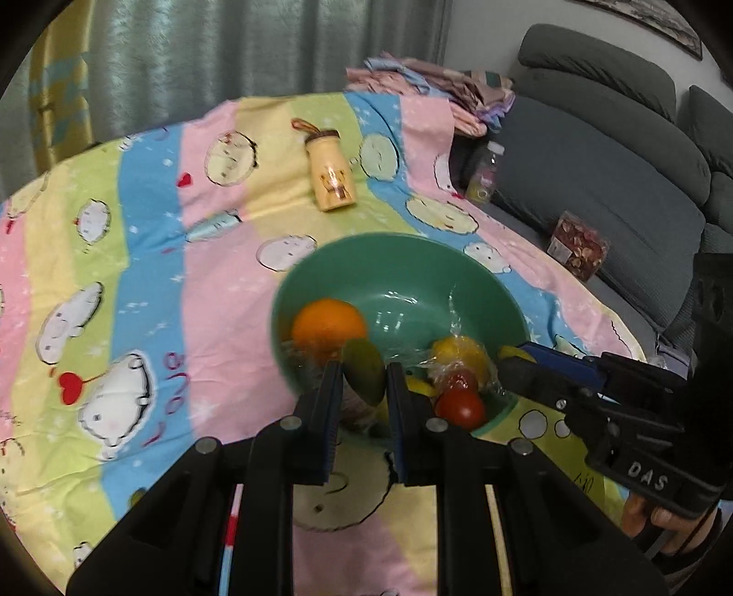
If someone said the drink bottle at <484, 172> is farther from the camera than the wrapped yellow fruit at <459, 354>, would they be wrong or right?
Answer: right
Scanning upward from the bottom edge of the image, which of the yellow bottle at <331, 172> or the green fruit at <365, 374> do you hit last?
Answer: the yellow bottle
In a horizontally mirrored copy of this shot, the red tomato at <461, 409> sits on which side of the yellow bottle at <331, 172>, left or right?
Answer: left
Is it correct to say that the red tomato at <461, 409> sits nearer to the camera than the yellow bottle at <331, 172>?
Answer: yes
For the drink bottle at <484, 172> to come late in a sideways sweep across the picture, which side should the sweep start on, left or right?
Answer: left
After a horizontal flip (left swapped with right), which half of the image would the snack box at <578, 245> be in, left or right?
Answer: left
